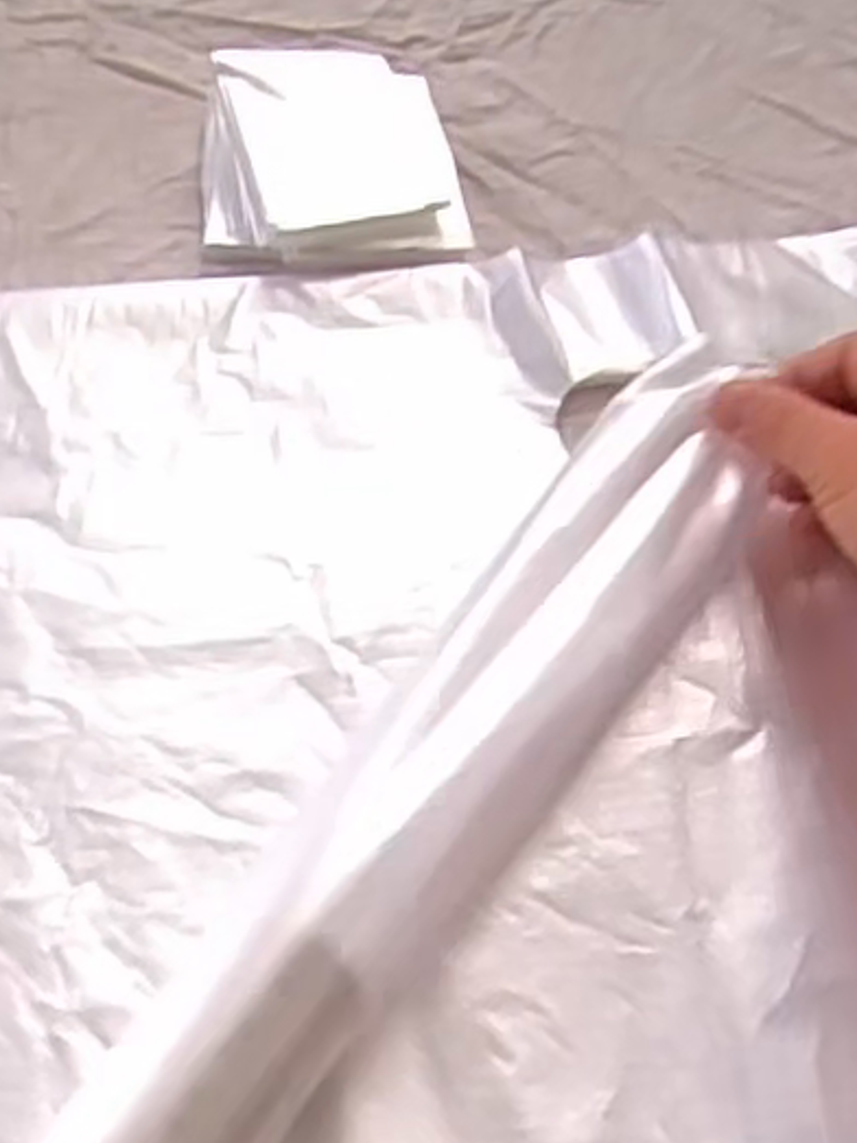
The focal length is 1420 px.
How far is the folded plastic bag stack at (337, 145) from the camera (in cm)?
50.1
